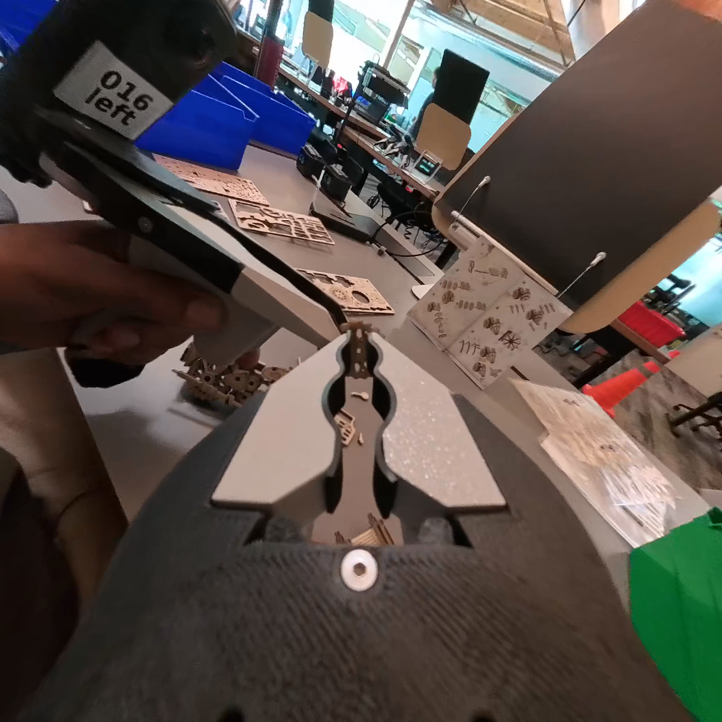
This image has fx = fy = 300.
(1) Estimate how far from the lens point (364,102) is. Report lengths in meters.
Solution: Roughly 2.85m.
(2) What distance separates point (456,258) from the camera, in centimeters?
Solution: Looks like 306cm.
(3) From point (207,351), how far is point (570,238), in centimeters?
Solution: That's roughly 51cm.
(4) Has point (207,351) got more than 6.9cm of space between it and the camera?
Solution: Yes.
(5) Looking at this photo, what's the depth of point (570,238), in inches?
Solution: It's roughly 18in from the lens.
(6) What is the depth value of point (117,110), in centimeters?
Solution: Roughly 14cm from the viewpoint.
